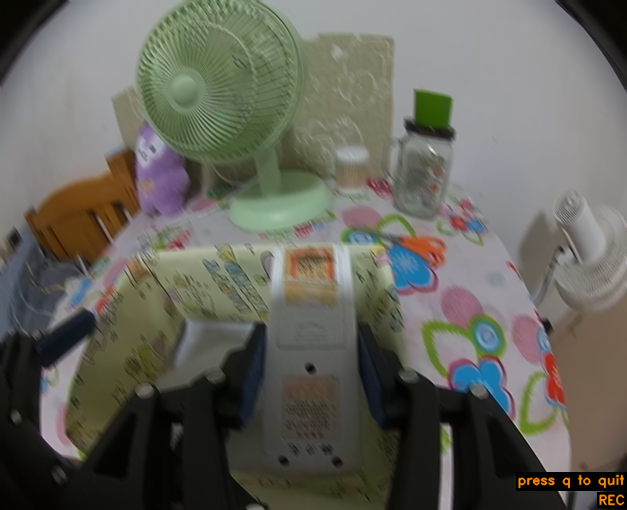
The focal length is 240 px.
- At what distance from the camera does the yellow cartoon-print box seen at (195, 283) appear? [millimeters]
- I'd say 175 mm.
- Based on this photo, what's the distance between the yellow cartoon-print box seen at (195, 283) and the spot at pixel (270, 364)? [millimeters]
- I get 108 mm.
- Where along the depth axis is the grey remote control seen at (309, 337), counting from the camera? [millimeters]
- About 108 mm from the camera.
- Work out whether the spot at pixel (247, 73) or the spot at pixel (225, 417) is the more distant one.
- The more distant is the spot at pixel (247, 73).
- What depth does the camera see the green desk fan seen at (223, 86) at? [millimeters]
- The camera is 163 mm from the green desk fan seen at (223, 86).
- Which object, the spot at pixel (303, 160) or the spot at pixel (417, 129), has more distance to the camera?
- The spot at pixel (303, 160) is the more distant one.
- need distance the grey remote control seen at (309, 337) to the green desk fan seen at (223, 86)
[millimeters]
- About 219 mm, straight-line.
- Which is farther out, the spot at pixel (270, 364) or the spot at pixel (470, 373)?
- Farther: the spot at pixel (470, 373)
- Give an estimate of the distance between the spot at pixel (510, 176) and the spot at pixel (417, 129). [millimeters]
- Looks like 338 mm.
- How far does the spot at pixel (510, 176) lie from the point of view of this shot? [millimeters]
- Close to 377 mm.
